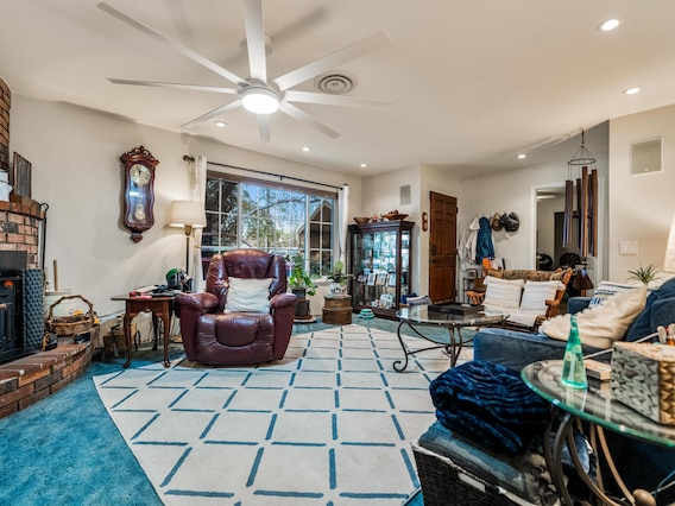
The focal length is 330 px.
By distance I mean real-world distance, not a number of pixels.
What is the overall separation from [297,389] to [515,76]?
298 cm

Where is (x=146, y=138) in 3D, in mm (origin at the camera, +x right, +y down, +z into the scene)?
(-2185, -1314, 3747)

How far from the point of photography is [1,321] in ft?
7.59

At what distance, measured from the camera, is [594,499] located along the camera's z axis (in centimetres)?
106

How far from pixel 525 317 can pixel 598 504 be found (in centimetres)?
259

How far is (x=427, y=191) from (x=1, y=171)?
16.5 feet

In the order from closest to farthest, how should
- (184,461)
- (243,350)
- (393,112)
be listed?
(184,461)
(243,350)
(393,112)

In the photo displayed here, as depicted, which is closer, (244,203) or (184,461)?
(184,461)

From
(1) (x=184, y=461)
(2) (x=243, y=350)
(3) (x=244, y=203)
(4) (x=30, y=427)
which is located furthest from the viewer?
(3) (x=244, y=203)

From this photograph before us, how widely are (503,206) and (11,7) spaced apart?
6157mm

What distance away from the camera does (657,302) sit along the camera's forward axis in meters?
1.42

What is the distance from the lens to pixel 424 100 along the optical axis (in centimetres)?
310

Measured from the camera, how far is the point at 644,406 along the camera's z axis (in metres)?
0.81

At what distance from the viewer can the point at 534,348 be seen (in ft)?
5.42

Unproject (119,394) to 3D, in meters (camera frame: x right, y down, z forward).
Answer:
(-1.53, 0.99, 2.29)

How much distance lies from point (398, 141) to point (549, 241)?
17.1ft

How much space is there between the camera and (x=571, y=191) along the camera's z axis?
411cm

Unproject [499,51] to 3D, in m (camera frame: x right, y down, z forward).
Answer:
(1.14, -1.41, 2.33)

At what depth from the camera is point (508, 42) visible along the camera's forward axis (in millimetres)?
2228

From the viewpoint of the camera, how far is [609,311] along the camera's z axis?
1.65 meters

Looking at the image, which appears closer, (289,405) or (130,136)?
(289,405)

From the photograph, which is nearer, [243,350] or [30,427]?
[30,427]

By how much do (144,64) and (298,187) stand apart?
3008 millimetres
